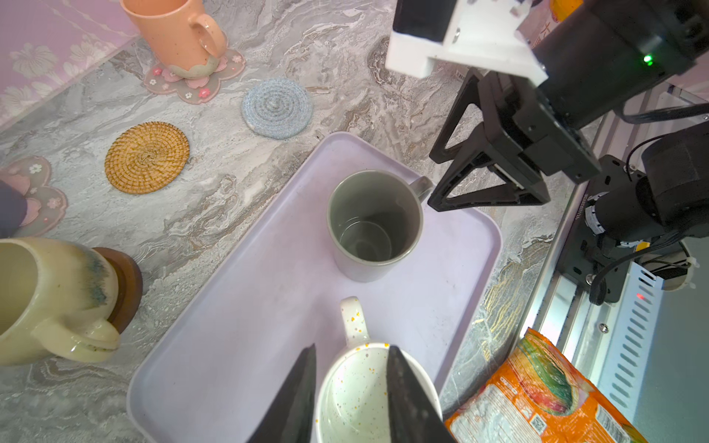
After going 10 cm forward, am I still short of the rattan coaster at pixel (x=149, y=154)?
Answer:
yes
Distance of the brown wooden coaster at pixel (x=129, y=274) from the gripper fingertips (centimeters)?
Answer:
Something like 31.6 cm.
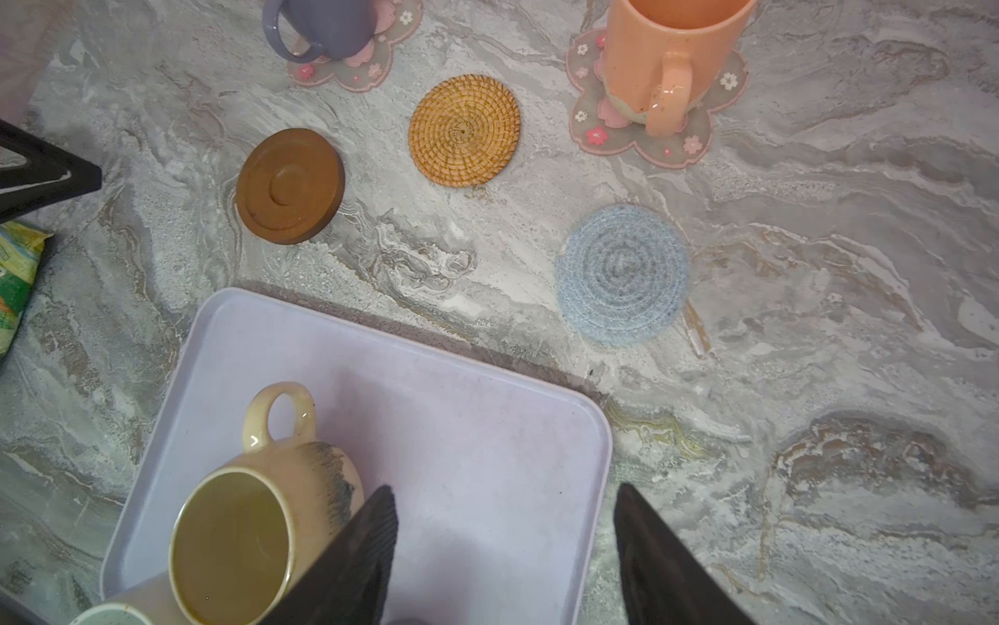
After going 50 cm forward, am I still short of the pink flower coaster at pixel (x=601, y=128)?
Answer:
no
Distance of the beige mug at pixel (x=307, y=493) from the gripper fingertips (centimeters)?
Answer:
Something like 18.0 cm.
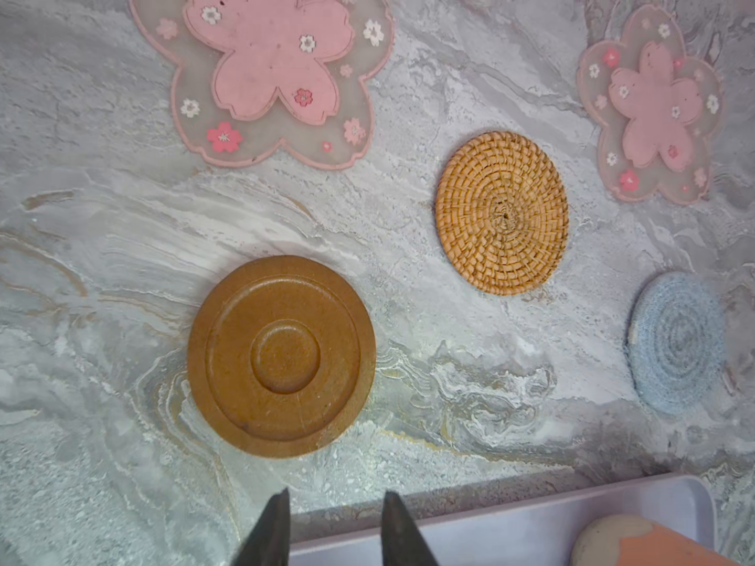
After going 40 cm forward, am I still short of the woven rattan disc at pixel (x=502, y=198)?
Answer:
no
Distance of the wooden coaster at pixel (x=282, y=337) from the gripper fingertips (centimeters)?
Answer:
Something like 12.3 cm.
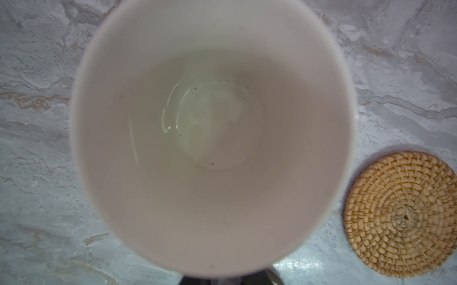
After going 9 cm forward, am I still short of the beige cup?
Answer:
no
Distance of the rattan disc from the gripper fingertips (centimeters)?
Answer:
Something like 16.4 cm.
